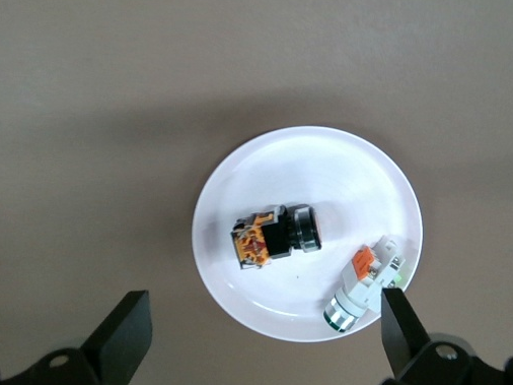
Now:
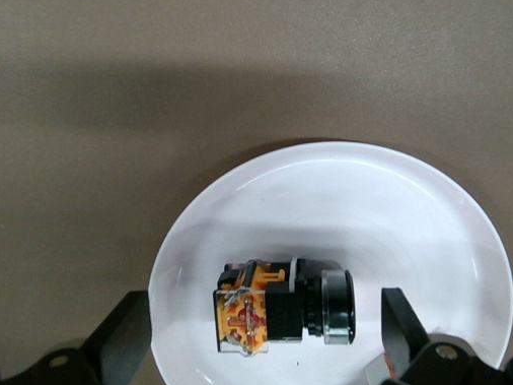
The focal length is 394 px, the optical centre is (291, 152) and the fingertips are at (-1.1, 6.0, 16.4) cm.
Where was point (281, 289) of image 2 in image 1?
[270, 222]
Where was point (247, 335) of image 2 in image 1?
[257, 256]
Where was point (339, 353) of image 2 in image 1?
[322, 265]
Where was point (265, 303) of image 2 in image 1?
[262, 233]
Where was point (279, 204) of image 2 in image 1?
[262, 174]
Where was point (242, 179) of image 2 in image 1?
[235, 162]
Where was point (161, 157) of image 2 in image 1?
[182, 159]
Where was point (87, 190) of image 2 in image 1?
[140, 187]
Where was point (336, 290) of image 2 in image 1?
[303, 219]
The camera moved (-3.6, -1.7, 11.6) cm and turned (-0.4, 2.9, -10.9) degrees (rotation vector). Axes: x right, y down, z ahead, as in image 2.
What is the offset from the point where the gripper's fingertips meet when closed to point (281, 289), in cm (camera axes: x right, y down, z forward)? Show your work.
Same point in image 1: (270, 222)
Lens distortion: small
Corrected for the turn = (270, 222) rotated by (0.4, -2.9, 10.9) degrees = (237, 212)
Disparity in y = 212 - 289 = -77 px
Pixels from centre = 212 - 152 = 60 px
Depth = (focal length * move down - pixels from centre * move ahead) / disparity = (394 * (-1.7) - 60 * 11.6) / (-77) = (-669.8 - 696) / (-77) = -1365.8 / (-77) = 17.7 cm
Right of the camera = (x - centre x) * depth / focal length = (281 - 291) * 17.7 / 394 = -0.4 cm
Down from the camera = (y - centre y) * depth / focal length = (289 - 152) * 17.7 / 394 = 6.2 cm
Offset = (right, down, depth) - fingertips = (-0.4, 6.2, 17.7) - (-1.1, 6.0, 16.4) = (0.7, 0.2, 1.3) cm
Is that point where the fingertips would close? maybe
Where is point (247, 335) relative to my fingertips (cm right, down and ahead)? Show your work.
Same point in image 1: (257, 256)
Lens distortion: small
Corrected for the turn = (257, 256) rotated by (0.4, -2.9, 10.9) degrees = (218, 244)
Disparity in y = 244 - 335 = -91 px
Pixels from centre = 244 - 152 = 92 px
Depth = (focal length * move down - pixels from centre * move ahead) / disparity = (394 * (-1.7) - 92 * 11.6) / (-91) = (-669.8 - 1067.2) / (-91) = -1737 / (-91) = 19.1 cm
Right of the camera = (x - centre x) * depth / focal length = (247 - 291) * 19.1 / 394 = -2.1 cm
Down from the camera = (y - centre y) * depth / focal length = (335 - 152) * 19.1 / 394 = 8.9 cm
Offset = (right, down, depth) - fingertips = (-2.1, 8.9, 19.1) - (-1.1, 6.0, 16.4) = (-1.0, 2.9, 2.7) cm
Is that point where the fingertips would close? no
